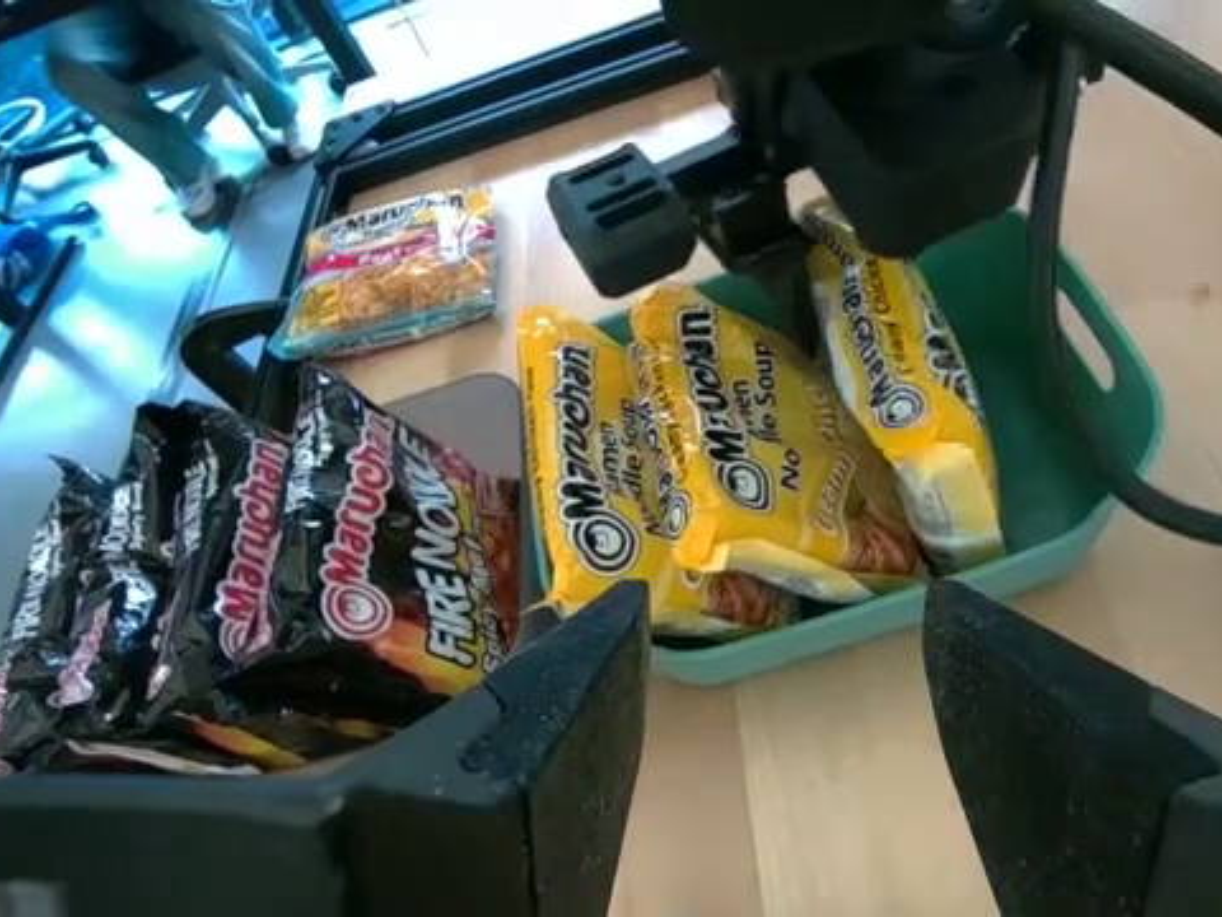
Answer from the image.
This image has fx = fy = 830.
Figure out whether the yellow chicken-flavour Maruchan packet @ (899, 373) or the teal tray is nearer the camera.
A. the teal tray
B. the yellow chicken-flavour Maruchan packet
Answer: B.
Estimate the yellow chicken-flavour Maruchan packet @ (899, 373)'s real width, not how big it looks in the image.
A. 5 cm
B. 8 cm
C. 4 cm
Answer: C.
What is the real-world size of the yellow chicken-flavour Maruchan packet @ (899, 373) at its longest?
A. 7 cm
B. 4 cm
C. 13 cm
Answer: C.
